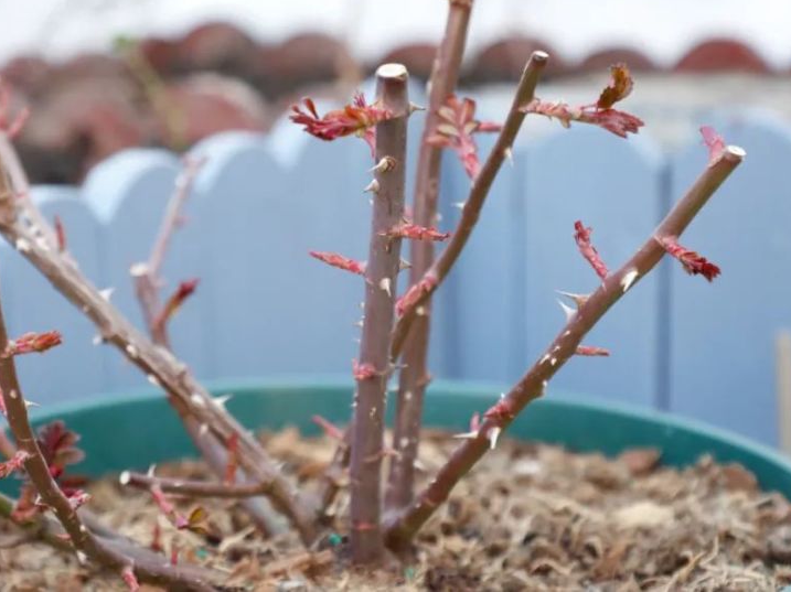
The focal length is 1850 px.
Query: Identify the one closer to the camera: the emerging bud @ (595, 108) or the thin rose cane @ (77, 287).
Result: emerging bud
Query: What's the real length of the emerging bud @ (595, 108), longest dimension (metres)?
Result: 0.040
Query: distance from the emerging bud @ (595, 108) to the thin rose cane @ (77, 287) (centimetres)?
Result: 21.9
